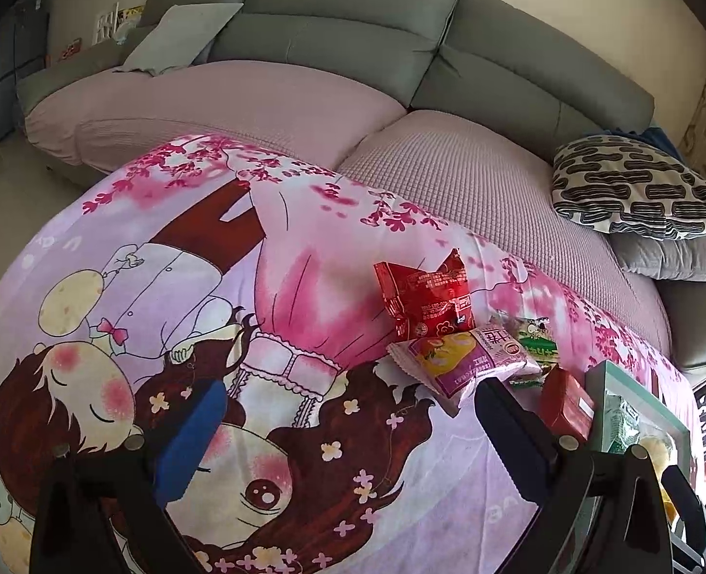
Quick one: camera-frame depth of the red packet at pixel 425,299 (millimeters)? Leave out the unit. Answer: 193
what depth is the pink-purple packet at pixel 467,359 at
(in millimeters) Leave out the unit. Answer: 165
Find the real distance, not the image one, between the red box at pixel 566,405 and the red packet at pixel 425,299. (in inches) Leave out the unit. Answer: 5.4
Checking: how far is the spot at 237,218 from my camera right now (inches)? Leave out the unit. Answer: 9.4
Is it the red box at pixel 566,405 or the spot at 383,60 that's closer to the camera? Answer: red box at pixel 566,405
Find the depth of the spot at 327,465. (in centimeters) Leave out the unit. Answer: 14.9
